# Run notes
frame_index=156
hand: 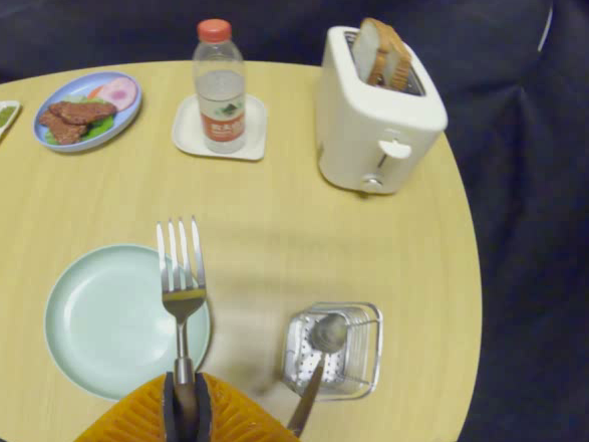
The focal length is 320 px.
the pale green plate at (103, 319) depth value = 30.9 cm.
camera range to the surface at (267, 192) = 43.8 cm.
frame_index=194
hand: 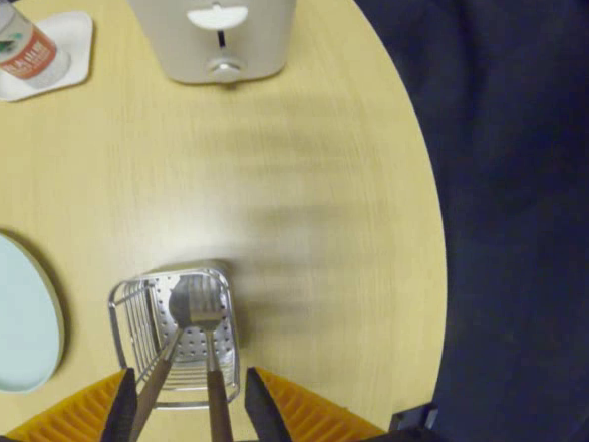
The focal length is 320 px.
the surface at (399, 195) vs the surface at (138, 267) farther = The surface at (399, 195).
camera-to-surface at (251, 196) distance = 28.9 cm.
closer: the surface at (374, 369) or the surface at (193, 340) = The surface at (193, 340).
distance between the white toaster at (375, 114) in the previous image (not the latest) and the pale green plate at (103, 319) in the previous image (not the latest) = 40.0 cm.
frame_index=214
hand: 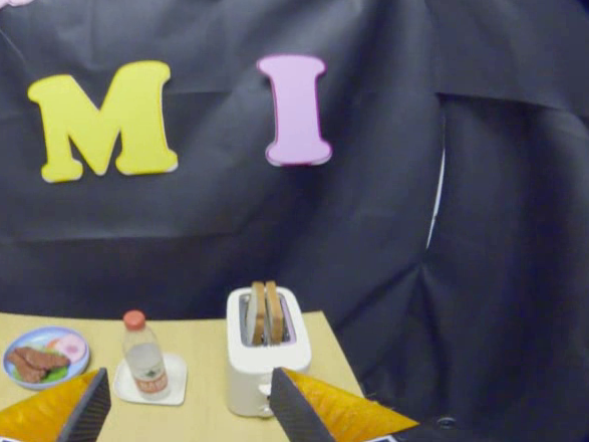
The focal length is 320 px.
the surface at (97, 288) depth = 72.4 cm.
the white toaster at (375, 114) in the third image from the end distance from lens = 31.5 cm.
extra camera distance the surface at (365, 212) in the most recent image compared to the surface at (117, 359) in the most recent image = 32.2 cm.
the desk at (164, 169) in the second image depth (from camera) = 27.6 cm.
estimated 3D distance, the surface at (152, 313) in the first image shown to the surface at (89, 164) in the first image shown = 28.6 cm.
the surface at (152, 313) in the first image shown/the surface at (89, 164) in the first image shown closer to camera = The surface at (152, 313) in the first image shown.
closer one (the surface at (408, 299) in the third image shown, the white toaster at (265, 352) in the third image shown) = The white toaster at (265, 352) in the third image shown.
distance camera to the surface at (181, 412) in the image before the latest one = 25.3 cm.
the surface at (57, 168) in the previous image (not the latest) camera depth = 25.4 cm.
